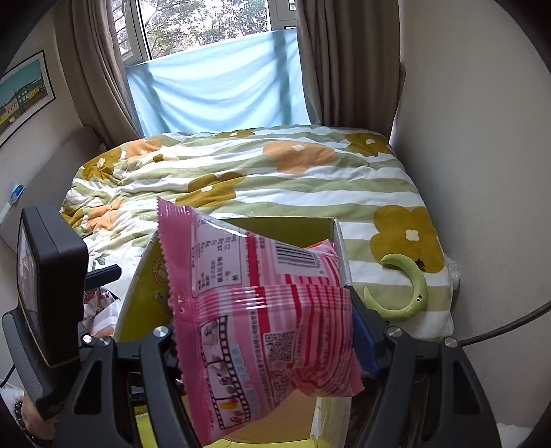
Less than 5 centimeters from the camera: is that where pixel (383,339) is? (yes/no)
no

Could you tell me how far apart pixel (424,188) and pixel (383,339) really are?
Estimated: 99.6 centimeters.

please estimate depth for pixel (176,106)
Estimated at 117.0 centimeters.

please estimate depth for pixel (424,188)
Around 78.7 centimeters.

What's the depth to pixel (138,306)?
About 21.9 centimeters.

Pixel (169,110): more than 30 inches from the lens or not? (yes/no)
yes

